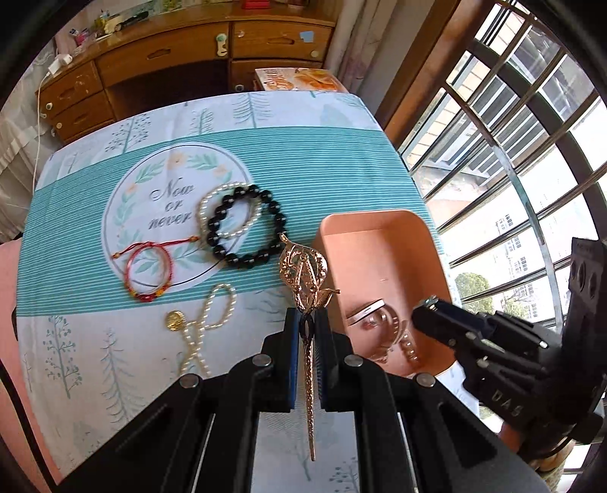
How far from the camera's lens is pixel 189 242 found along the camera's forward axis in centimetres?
22.7

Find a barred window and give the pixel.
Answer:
(523,159)

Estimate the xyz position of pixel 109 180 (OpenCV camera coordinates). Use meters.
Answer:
(-0.271, -0.108, 0.232)

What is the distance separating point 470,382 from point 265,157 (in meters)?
0.31

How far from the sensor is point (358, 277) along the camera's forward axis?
24.5 centimetres

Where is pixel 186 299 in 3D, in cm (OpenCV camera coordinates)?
(-11.5, 4.1, 20.8)

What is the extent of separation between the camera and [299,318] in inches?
4.43

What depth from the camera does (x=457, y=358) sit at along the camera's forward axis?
0.366ft

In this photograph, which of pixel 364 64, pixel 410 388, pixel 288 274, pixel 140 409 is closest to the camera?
pixel 410 388

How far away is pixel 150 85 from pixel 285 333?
1.10 meters

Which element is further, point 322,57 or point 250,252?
point 322,57

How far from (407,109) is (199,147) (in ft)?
2.19

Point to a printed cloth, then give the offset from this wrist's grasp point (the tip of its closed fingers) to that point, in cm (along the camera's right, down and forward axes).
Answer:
(303,159), offset (0.2, -16.3, 15.9)

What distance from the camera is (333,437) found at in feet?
0.61

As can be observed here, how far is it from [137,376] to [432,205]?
150.1 cm

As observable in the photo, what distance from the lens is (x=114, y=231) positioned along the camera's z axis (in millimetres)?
213

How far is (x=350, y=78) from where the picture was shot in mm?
689

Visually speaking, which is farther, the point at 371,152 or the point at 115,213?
the point at 371,152

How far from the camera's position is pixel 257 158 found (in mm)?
278
